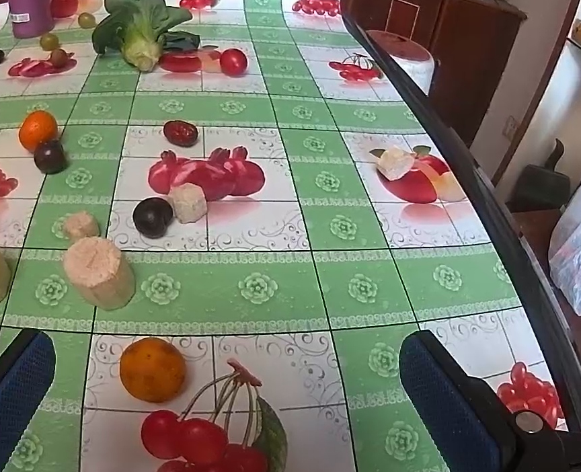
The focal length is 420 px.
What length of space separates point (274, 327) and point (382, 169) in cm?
16.9

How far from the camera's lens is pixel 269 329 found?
9.04 inches

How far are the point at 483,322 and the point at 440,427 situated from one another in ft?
0.64

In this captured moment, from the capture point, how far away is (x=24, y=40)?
1.436 ft

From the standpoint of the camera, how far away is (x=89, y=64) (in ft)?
1.32

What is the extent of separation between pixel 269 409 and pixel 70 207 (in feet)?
0.62

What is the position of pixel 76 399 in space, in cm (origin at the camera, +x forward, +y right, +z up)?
(17.7, -10.5, -8.5)

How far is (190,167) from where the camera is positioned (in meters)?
0.31

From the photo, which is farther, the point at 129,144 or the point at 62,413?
the point at 129,144

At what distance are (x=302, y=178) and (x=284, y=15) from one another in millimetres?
374

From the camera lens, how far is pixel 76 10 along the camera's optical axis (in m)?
0.50

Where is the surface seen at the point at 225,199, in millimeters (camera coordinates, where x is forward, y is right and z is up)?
(292, -46, 26)

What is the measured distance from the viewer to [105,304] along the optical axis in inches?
8.33

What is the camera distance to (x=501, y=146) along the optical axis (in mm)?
1524

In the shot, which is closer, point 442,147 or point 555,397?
point 555,397

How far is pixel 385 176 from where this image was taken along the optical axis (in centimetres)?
33.6

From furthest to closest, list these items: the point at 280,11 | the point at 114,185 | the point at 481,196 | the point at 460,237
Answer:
the point at 280,11, the point at 481,196, the point at 460,237, the point at 114,185
